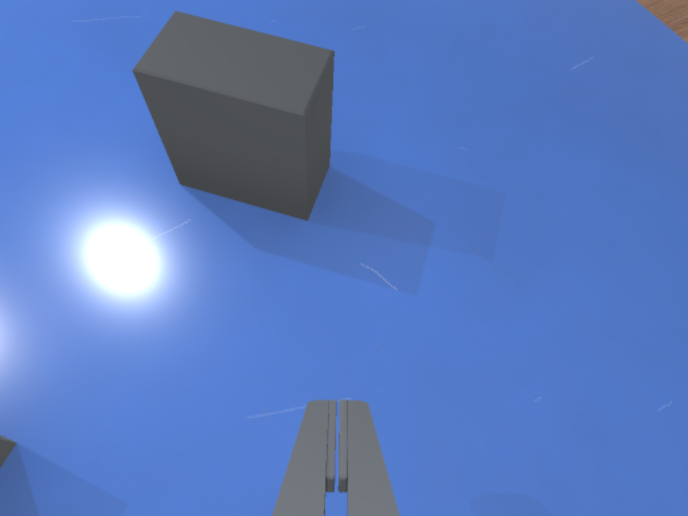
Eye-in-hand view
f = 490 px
**Question:** Current distance from fingertips to the box seen at (241, 112)?
**Answer:** Distance is 10.4 centimetres.

**Question:** how far is the point at (395, 93) off the gripper centerline, left or right?
**Answer:** 2.9 centimetres to the right to line up with the point at (395, 93).

**Question:** How far must the end effector travel sideways and vertically to aim directly at the point at (151, 488)?
**Answer:** Slide 6.5 centimetres to the left and 4.8 centimetres down.

**Question:** You're looking through the wrist camera. How would you move to aim straight at the point at (53, 135)?
**Answer:** I'd say 13.9 centimetres to the left and 4.7 centimetres up.

